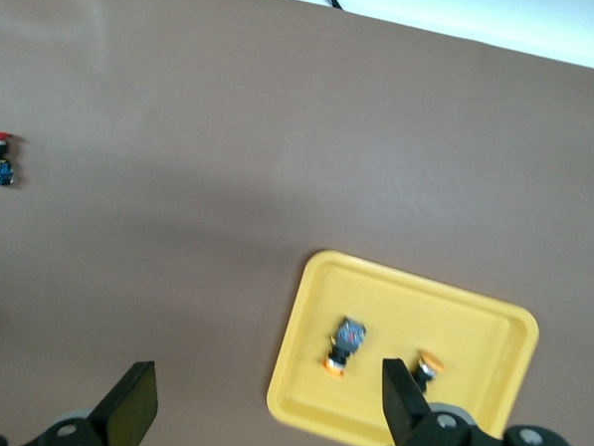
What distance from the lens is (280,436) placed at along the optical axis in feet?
1.93

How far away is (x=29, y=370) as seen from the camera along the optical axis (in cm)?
60.8

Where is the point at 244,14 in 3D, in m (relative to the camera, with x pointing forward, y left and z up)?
(0.542, 0.074, 0.294)

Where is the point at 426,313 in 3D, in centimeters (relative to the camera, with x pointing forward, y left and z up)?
(55.9, -18.8, -13.1)

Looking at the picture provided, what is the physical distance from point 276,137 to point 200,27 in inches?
7.50

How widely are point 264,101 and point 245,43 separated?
85 mm

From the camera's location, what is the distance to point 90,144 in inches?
22.53

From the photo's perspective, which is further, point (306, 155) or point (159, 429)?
point (159, 429)

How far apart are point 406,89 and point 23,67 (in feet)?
1.85

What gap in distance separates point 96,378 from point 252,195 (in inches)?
15.16

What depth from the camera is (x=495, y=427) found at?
537mm

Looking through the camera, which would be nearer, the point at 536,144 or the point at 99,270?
the point at 536,144

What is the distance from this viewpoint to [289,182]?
0.56 meters

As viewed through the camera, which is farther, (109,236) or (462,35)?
(109,236)

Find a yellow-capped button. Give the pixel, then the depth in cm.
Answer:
(430,364), 53.6 cm

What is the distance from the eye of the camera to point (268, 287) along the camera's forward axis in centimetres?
57.2

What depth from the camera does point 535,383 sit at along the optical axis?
0.55 meters

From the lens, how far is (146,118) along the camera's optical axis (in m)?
0.56
